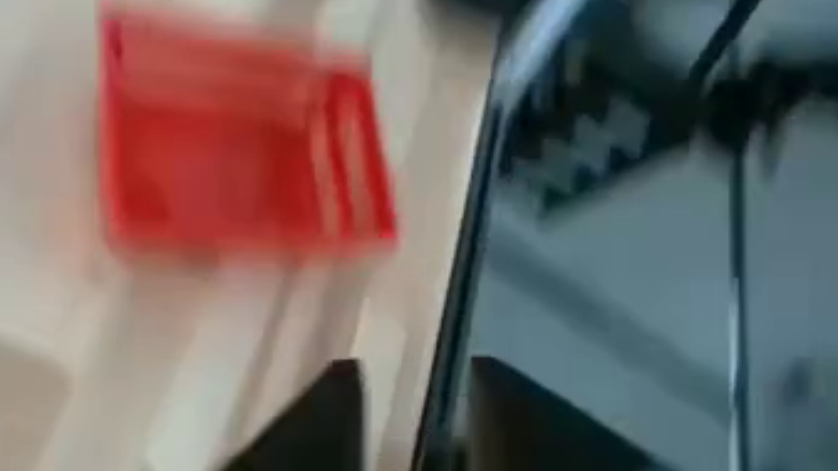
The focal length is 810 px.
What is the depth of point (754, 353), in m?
2.516
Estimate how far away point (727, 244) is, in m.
2.668
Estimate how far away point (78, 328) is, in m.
0.370
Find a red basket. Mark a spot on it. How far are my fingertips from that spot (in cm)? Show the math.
Where the fingertips would meet: pixel (414, 397), depth ≈ 11.0 cm
Red basket: pixel (241, 140), depth ≈ 45.9 cm
Forward = object depth - fingertip depth = 45.9 - 11.0 = 34.9 cm
Right of the fingertips ≈ -6.6 cm
Down from the fingertips ≈ -8.6 cm
Total distance = sqrt(forward^2 + right^2 + down^2) = sqrt(34.9^2 + (-6.6)^2 + (-8.6)^2) = 36.5 cm
